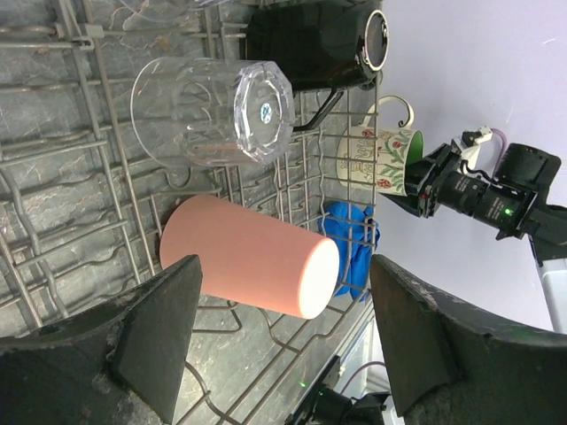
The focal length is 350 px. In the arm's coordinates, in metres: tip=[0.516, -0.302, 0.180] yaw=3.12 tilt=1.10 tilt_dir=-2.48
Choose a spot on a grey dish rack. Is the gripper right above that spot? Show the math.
Grey dish rack: pixel (87, 204)
Where the gripper would land: (86, 205)
Gap right in the image ≈ 0.001 m
Gap up in the image ≈ 0.001 m
Image right, in the arm's axes = (cos(yaw), sin(yaw)) = (cos(3.12), sin(3.12)) = (-1.000, 0.022)
Image up, in the arm's axes = (-sin(yaw), cos(yaw)) = (-0.022, -1.000)
Move = gap right × image right + gap up × image up = 0.001 × (-1.000, 0.022) + 0.001 × (-0.022, -1.000) = (-0.001, -0.001) m
Target = tip + move = (0.516, -0.302) + (-0.001, -0.001) = (0.515, -0.303) m
Length of the move = √((-0.001)² + (-0.001)²) = 0.001 m
Lined up (within 0.02 m)? 0.001 < 0.02, so yes
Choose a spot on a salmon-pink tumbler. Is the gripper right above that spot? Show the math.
Salmon-pink tumbler: pixel (262, 261)
Where the gripper would land: (86, 205)
Gap right in the image ≈ 0.061 m
Gap up in the image ≈ -0.040 m
Image right, in the arm's axes = (cos(yaw), sin(yaw)) = (cos(3.12), sin(3.12)) = (-1.000, 0.022)
Image up, in the arm's axes = (-sin(yaw), cos(yaw)) = (-0.022, -1.000)
Move = gap right × image right + gap up × image up = 0.061 × (-1.000, 0.022) + (-0.040) × (-0.022, -1.000) = (-0.060, 0.041) m
Target = tip + move = (0.516, -0.302) + (-0.060, 0.041) = (0.456, -0.261) m
Length of the move = √((-0.060)² + 0.041²) = 0.073 m
Lined up (within 0.02 m)? 0.073 ≥ 0.02, so no
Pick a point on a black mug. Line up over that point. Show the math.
Black mug: pixel (325, 43)
Where the gripper would land: (86, 205)
Gap right in the image ≈ 0.163 m
Gap up in the image ≈ 0.115 m
Image right, in the arm's axes = (cos(yaw), sin(yaw)) = (cos(3.12), sin(3.12)) = (-1.000, 0.022)
Image up, in the arm's axes = (-sin(yaw), cos(yaw)) = (-0.022, -1.000)
Move = gap right × image right + gap up × image up = 0.163 × (-1.000, 0.022) + 0.115 × (-0.022, -1.000) = (-0.166, -0.111) m
Target = tip + move = (0.516, -0.302) + (-0.166, -0.111) = (0.350, -0.413) m
Length of the move = √((-0.166)² + (-0.111)²) = 0.200 m
Lined up before the move (within 0.02 m)? 0.200 ≥ 0.02, so no
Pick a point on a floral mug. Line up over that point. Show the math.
Floral mug: pixel (399, 146)
Where the gripper would land: (86, 205)
Gap right in the image ≈ 0.401 m
Gap up in the image ≈ 0.012 m
Image right, in the arm's axes = (cos(yaw), sin(yaw)) = (cos(3.12), sin(3.12)) = (-1.000, 0.022)
Image up, in the arm's axes = (-sin(yaw), cos(yaw)) = (-0.022, -1.000)
Move = gap right × image right + gap up × image up = 0.401 × (-1.000, 0.022) + 0.012 × (-0.022, -1.000) = (-0.401, -0.003) m
Target = tip + move = (0.516, -0.302) + (-0.401, -0.003) = (0.115, -0.305) m
Length of the move = √((-0.401)² + (-0.003)²) = 0.401 m
Lined up before the move (within 0.02 m)? 0.401 ≥ 0.02, so no
